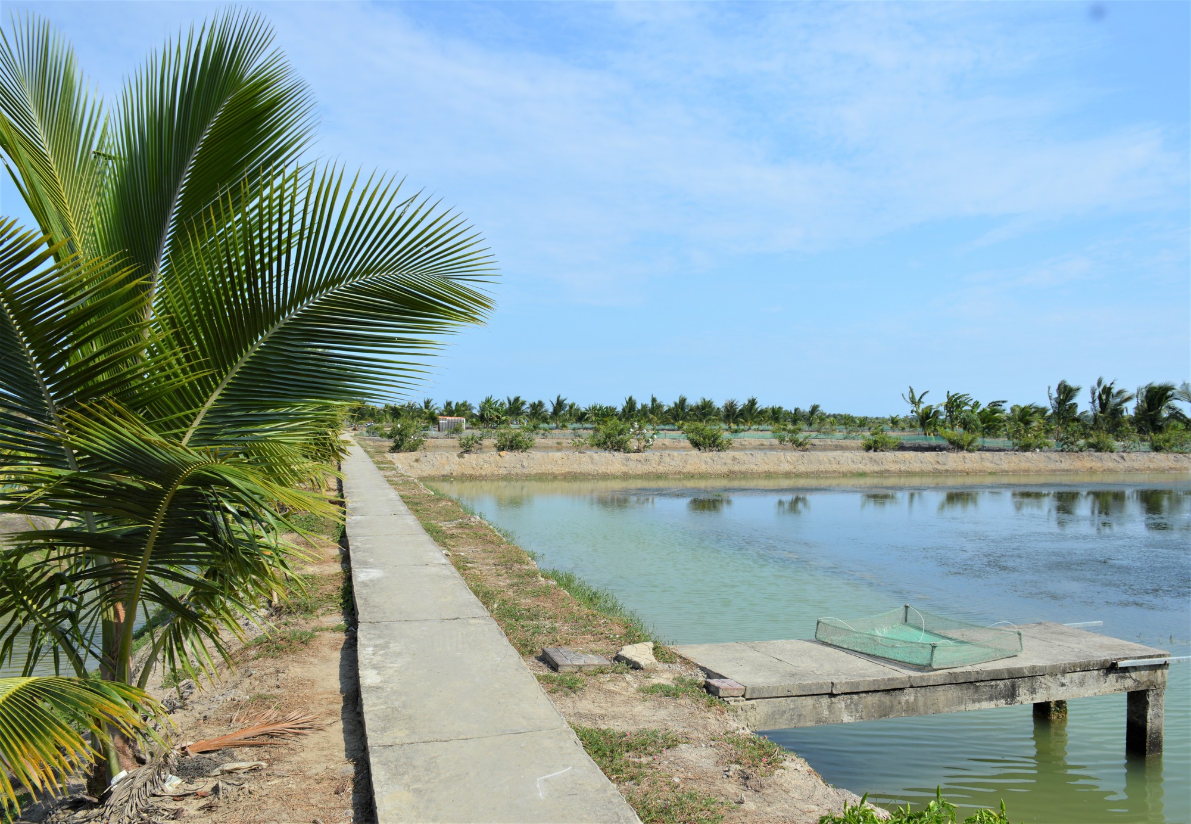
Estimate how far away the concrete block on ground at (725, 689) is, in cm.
532.0
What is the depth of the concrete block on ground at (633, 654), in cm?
573.8
